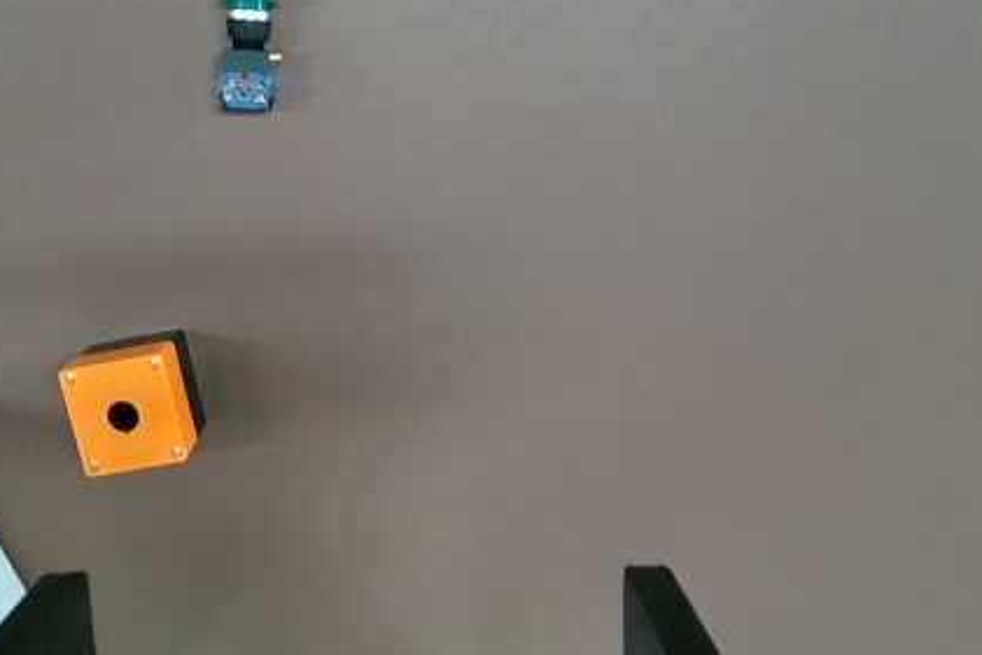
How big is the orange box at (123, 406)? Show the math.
Physical span ≈ 8.4 cm
Edges: (71, 420), (196, 389)
Span in pixels = √((196 − 71)² + (420 − 389)²) = 129 px
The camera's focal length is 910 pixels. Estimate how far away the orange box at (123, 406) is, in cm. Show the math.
Distance from the camera = focal length × physical span / span in pixels = 910 × 8.4 / 129 = 59.3 cm
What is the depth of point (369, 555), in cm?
69.8
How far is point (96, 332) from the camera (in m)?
0.662
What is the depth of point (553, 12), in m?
0.619
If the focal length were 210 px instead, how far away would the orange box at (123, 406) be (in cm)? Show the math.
Distance from the camera = focal length × physical span / span in pixels = 210 × 8.4 / 129 = 13.7 cm
